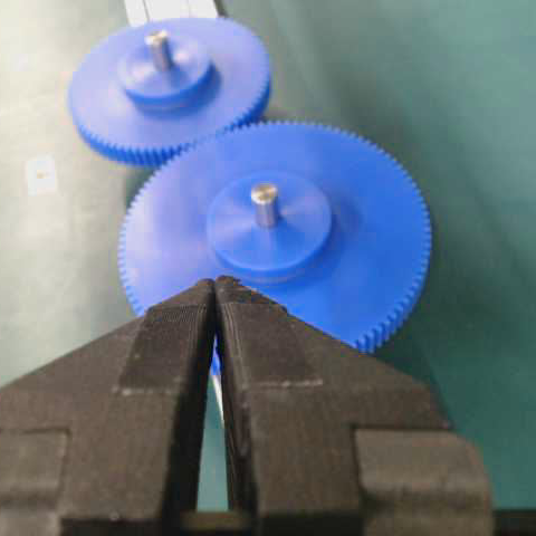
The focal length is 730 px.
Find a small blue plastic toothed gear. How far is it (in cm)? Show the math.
Pixel: (162, 86)
Edge pixels: (77, 127), (260, 41)
Size in pixels = √((260 - 77)² + (127 - 41)²) = 202 px
Real size ≈ 12.1 cm
Depth = focal length · real size / size in pixels = 730 · 12.1 / 202 = 43.7 cm
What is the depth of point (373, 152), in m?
0.36
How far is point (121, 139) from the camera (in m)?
0.40
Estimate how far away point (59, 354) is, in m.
0.39
